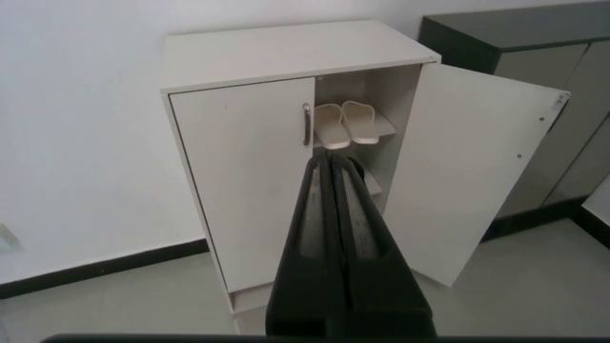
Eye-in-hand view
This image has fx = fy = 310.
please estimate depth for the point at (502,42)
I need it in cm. 67.6 cm
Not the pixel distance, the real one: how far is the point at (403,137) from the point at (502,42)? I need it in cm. 28.9 cm
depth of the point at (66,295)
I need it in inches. 41.3 in
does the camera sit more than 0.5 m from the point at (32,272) yes
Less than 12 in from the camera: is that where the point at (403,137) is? no
